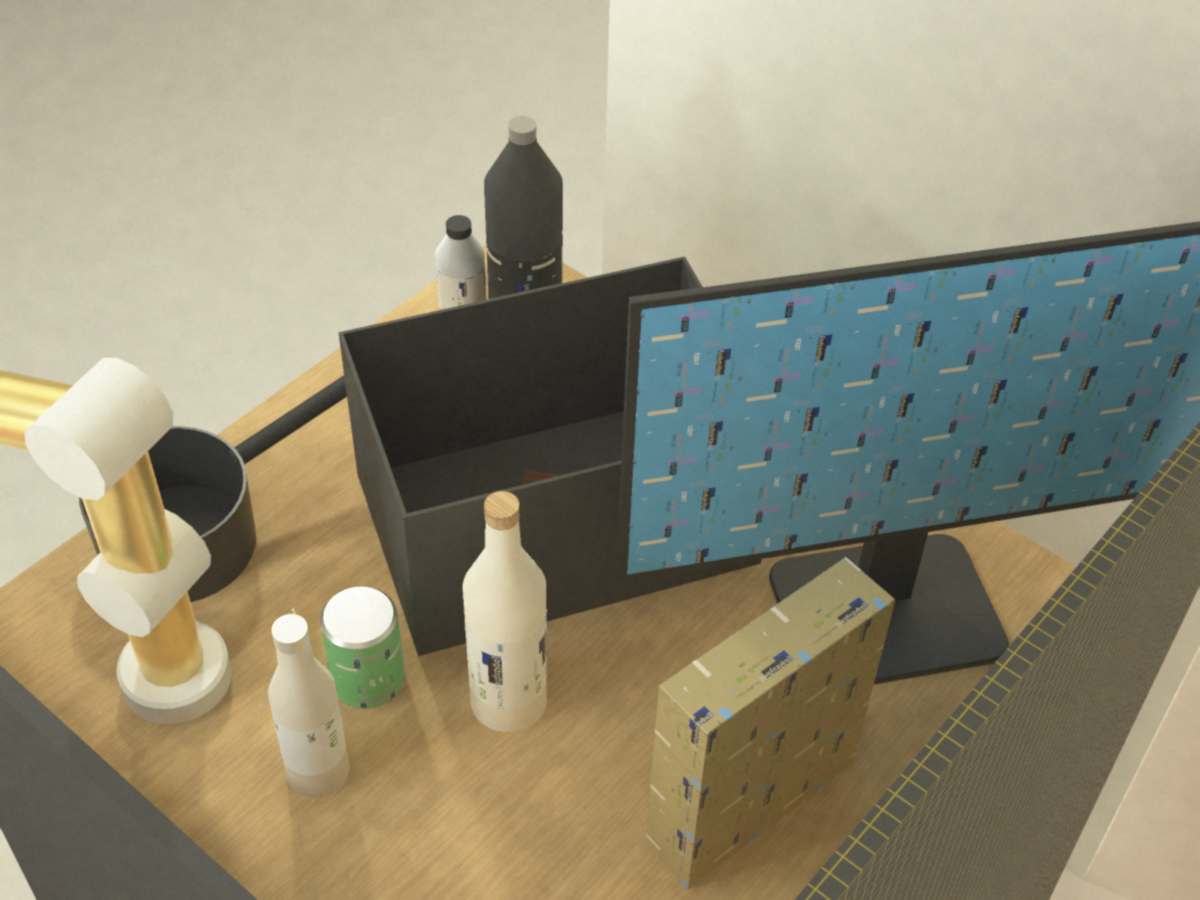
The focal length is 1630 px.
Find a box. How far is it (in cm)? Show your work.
Location: (763, 720)
Edge pixels: (649, 806), (889, 621)
Size in pixels = √((889 - 649)² + (806 - 621)²) = 303 px
Physical size ≈ 27.0 cm
Depth = focal length × physical size / size in pixels = 1630 × 27.0 / 303 = 145.2 cm
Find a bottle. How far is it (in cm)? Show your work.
Location: (505, 624)
Edge pixels: (465, 612), (545, 610)
Size in pixels = √((545 - 465)² + (612 - 610)²) = 80 px
Physical size ≈ 7.3 cm
Depth = focal length × physical size / size in pixels = 1630 × 7.3 / 80 = 148.7 cm
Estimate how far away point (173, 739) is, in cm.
159.4
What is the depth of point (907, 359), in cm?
142.1
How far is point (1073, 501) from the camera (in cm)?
163.3
